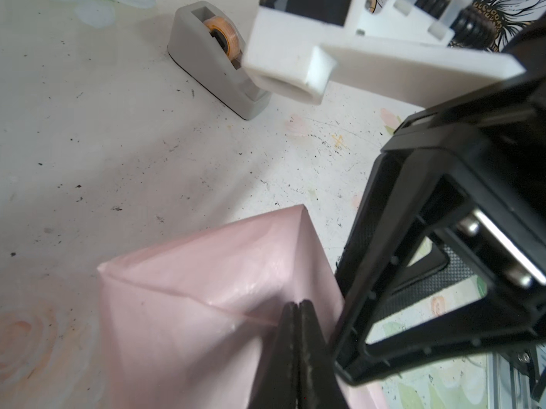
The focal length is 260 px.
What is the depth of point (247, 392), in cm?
8.6
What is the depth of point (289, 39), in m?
0.09
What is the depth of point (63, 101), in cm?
21.7
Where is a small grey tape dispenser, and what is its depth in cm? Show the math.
Position in the image: (210, 59)
Edges: (200, 83), (241, 36)
Size in the image = √((241 − 200)² + (83 − 36)²) = 62 px
Real size ≈ 6.6 cm
Depth = focal length × real size ÷ size in the image = 260 × 6.6 ÷ 62 = 27.7 cm
